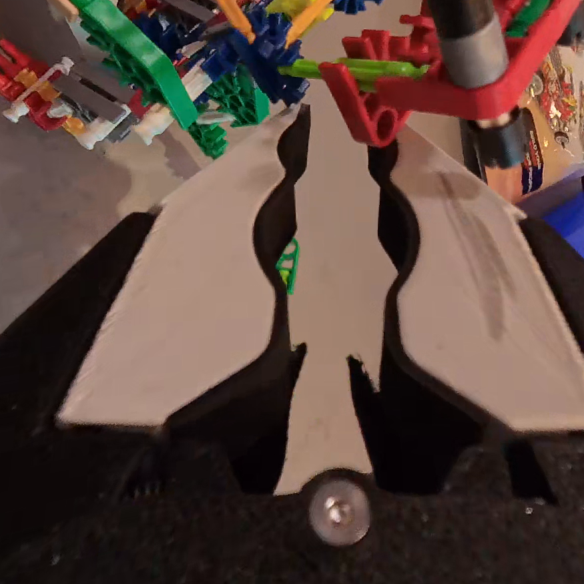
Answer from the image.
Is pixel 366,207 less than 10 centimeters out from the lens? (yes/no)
No
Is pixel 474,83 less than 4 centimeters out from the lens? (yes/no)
No
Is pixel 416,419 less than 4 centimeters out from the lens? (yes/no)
No
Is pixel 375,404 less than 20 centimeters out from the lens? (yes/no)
No
